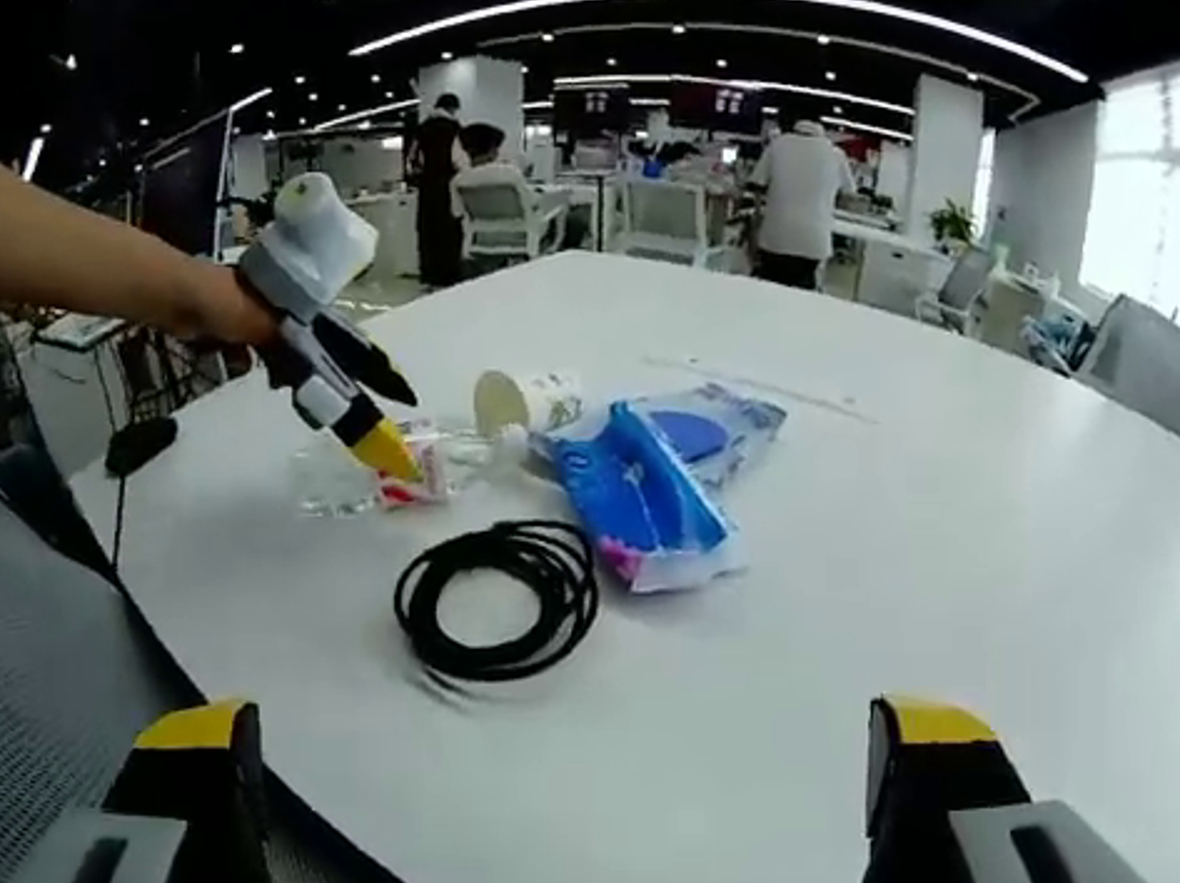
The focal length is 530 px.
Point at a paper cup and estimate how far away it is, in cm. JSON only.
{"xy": [532, 402], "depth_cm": 40.8}
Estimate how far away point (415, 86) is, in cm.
474.7
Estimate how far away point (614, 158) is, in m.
3.218
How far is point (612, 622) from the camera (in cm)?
29.3
